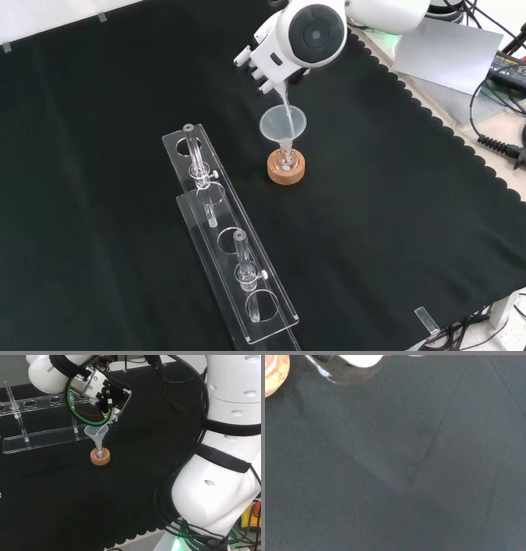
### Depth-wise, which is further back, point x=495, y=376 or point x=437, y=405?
point x=495, y=376

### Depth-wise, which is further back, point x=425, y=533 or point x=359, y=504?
point x=425, y=533

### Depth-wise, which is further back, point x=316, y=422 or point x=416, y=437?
point x=416, y=437

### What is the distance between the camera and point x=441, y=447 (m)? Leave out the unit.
0.461

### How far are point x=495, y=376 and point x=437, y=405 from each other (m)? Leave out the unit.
0.238

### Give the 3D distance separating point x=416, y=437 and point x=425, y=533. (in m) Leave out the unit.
0.160

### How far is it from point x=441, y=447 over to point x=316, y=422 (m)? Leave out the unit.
0.236

